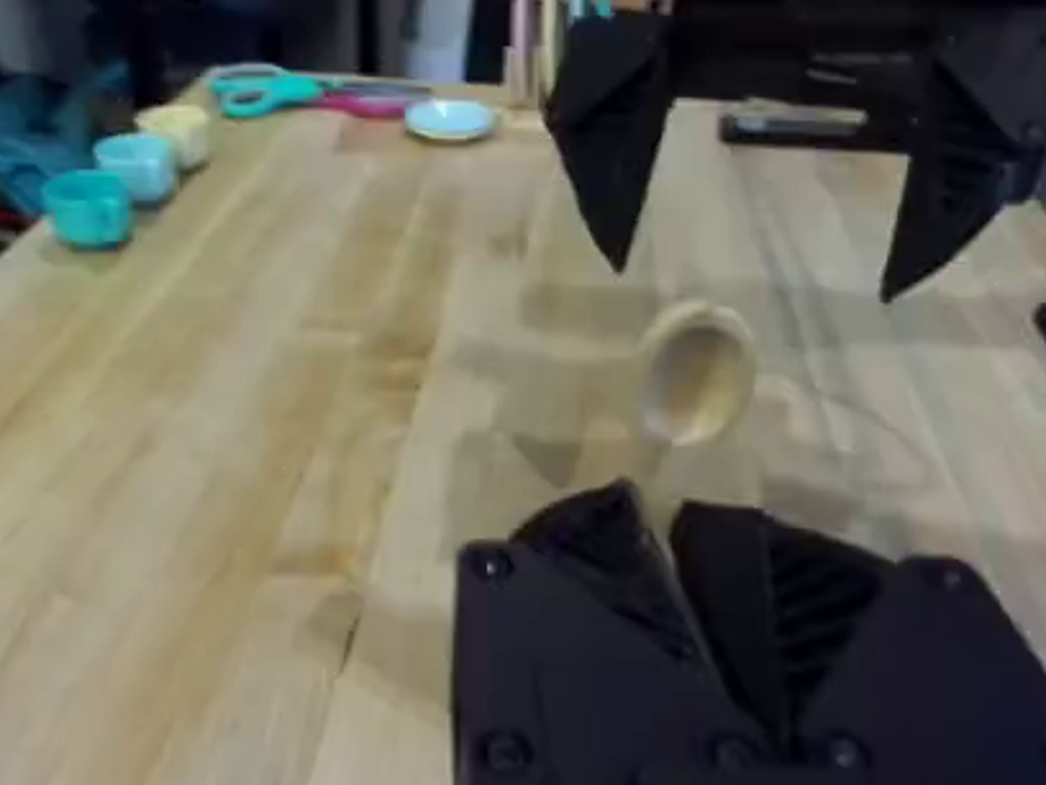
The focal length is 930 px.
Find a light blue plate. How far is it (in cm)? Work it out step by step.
Location: (449, 119)
Endpoints: (406, 120), (496, 120)
Span in pixels = 496 − 406 = 90 px
True span ≈ 8.0 cm
Depth = focal length × true span ÷ span in pixels = 930 × 8.0 ÷ 90 = 82.7 cm
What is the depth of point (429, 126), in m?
0.83
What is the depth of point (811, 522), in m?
0.45
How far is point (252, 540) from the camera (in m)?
0.43
